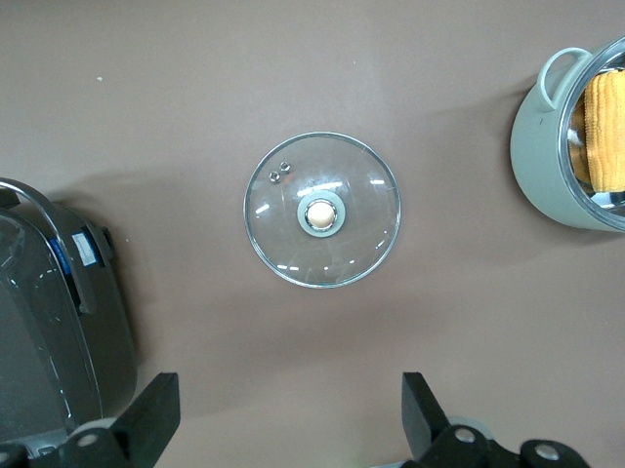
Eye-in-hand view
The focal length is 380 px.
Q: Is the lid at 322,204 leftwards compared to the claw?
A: No.
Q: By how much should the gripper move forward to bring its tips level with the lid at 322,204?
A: Estimated 40.5 centimeters.
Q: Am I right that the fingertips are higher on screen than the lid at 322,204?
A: No.
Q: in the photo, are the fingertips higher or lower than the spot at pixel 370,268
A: In the photo, the fingertips appear lower than the spot at pixel 370,268.
